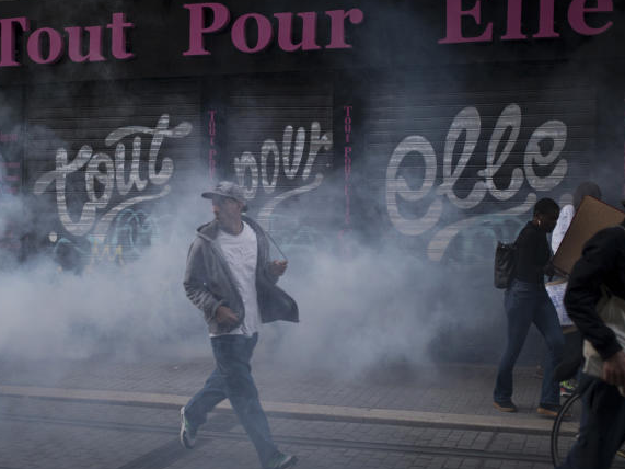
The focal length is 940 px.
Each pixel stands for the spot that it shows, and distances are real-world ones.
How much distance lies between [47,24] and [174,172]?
7.96 feet

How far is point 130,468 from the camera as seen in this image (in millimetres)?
5568

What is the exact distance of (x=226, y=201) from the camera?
563 centimetres

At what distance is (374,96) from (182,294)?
288 centimetres

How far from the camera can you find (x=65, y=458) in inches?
227

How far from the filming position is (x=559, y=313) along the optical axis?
7179mm

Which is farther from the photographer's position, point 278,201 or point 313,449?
point 278,201

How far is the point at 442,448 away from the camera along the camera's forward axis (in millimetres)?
6165

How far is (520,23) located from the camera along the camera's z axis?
30.6 ft

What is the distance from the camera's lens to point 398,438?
6.44 m

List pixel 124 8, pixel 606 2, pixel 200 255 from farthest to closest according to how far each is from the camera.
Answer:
pixel 124 8, pixel 606 2, pixel 200 255

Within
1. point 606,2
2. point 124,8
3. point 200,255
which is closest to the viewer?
point 200,255

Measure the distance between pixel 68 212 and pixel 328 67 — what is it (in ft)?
11.8

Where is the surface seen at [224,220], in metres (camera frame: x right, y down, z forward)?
(-0.53, -0.08, 5.68)

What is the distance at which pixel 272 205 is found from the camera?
33.5 ft

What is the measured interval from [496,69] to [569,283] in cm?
593

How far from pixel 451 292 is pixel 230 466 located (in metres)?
4.39

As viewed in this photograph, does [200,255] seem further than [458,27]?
No

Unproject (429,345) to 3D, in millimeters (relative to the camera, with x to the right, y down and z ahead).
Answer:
(1170, 1117, 9512)

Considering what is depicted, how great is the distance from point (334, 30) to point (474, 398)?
4.19 metres

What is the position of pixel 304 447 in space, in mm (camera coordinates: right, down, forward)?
(-51, 1401, 6152)

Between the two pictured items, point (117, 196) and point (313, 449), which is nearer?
point (313, 449)

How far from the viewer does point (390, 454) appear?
6035 mm
